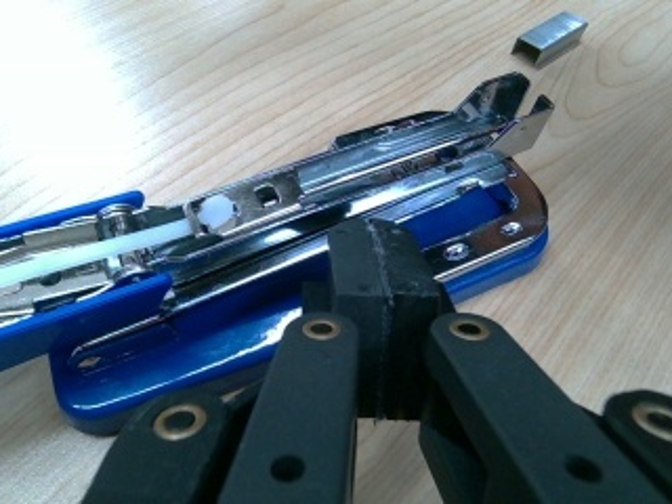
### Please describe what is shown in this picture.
A black robotic gripper is positioned in front of an opened blue and silver stapler on a wood-grain surface, with a short strip of staples lying nearby.

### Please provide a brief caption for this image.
Gripper beside an open blue stapler

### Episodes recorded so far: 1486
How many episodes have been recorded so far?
A total of 1486 episodes have been recorded so far.

### Say the depth of the loose staple strip seen at <551, 34>. Reply in plain English.
In this image, the depth of the loose staple strip seen at <551, 34> is roughly 0.19 m.

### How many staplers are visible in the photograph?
There is one stapler visible.

### Determine whether point <595, 106> is positioned at a distance of less than 0.09 m from the camera.
No.

